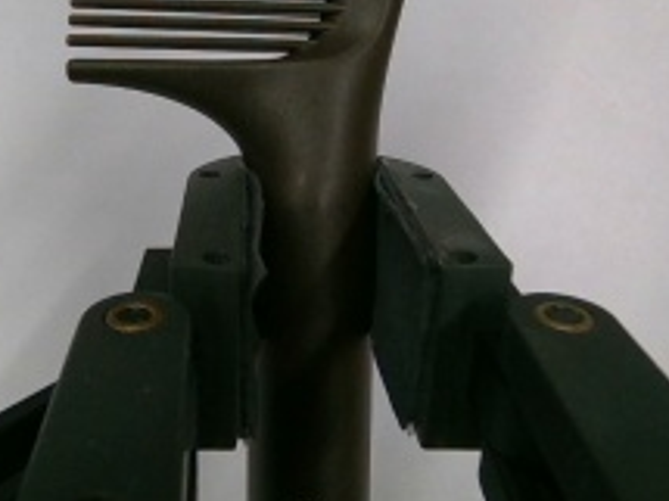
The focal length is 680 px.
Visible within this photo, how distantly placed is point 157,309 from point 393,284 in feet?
0.11

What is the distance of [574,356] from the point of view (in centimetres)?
7.0

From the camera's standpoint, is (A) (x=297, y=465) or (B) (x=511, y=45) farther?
(B) (x=511, y=45)

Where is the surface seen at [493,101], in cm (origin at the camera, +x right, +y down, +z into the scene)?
(4.1, -4.0, 18.2)

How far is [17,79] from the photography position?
165mm

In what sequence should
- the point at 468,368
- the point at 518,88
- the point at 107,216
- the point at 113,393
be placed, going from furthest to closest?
the point at 518,88
the point at 107,216
the point at 468,368
the point at 113,393

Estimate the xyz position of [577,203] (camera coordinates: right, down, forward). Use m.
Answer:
(0.060, -0.012, 0.177)

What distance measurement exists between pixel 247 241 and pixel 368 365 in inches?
1.16

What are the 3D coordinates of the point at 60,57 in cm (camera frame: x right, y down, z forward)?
(-7.2, -5.0, 16.8)

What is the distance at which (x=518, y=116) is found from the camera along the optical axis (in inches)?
7.14

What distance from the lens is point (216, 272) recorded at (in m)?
0.08

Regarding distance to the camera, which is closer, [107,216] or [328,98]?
[328,98]

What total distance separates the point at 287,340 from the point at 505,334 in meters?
0.03

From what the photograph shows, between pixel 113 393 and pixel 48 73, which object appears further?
pixel 48 73

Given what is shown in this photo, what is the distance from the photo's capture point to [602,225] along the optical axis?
0.578ft

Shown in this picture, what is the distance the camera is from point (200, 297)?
76 mm

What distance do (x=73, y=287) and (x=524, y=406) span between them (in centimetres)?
11.5

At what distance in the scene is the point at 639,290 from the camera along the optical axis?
173 mm

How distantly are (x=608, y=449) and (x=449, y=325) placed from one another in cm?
2.5

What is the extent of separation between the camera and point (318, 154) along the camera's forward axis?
97mm

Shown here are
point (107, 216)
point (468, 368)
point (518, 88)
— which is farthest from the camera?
point (518, 88)

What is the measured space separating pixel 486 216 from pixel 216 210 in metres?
0.10

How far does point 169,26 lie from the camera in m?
0.10
